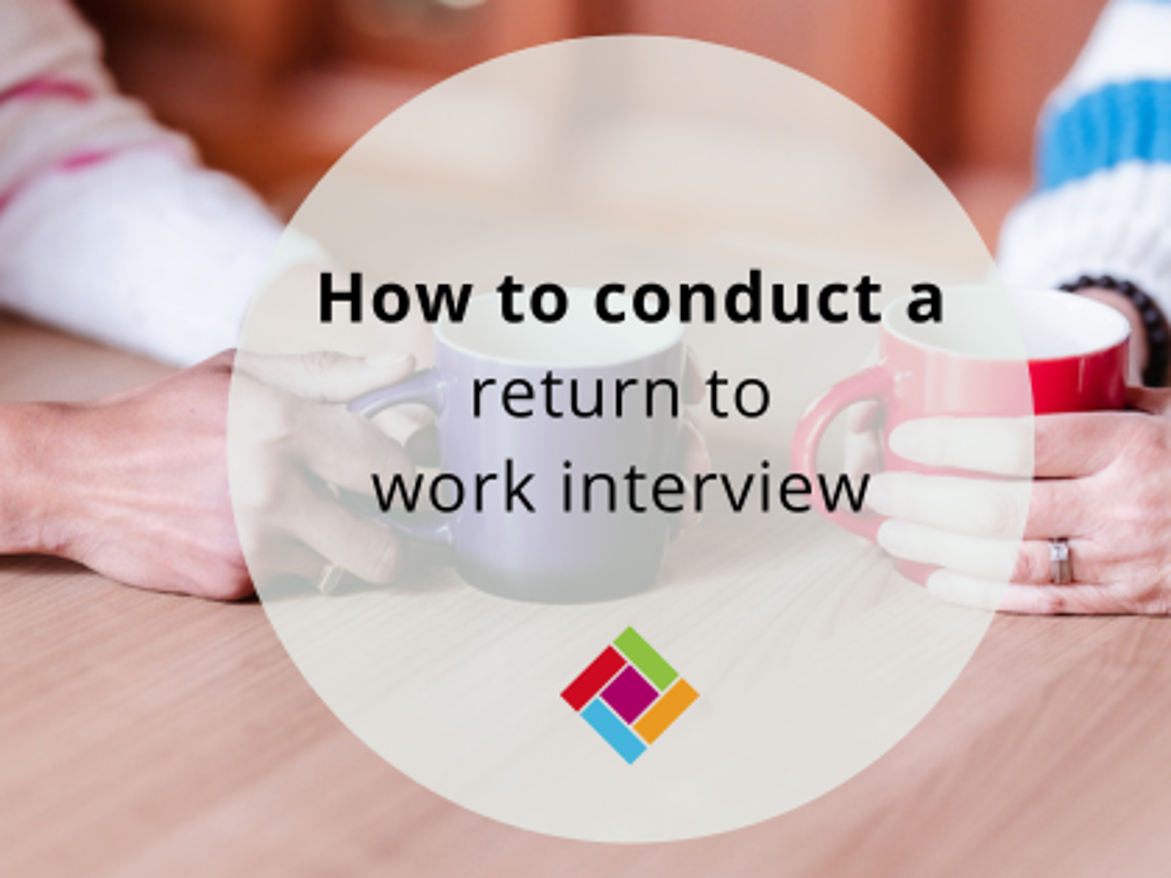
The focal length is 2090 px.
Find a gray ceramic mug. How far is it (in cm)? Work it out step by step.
Pixel: (550, 447)
Edges: (531, 316), (570, 600)
Span in the image = √((570 − 531)² + (600 − 316)²) = 287 px
Physical span ≈ 8.9 cm
Depth = focal length × physical span ÷ span in the image = 2090 × 8.9 ÷ 287 = 64.8 cm
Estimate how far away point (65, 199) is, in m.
0.94
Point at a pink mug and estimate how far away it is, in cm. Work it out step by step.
Pixel: (974, 380)
Edges: (793, 450), (1127, 321)
Span in the image = √((1127 − 793)² + (450 − 321)²) = 358 px
Physical span ≈ 11.4 cm
Depth = focal length × physical span ÷ span in the image = 2090 × 11.4 ÷ 358 = 66.6 cm
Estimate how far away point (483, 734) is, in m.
0.60
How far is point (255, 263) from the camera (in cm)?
88.8
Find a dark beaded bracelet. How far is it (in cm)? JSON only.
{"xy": [1147, 319], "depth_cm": 84.2}
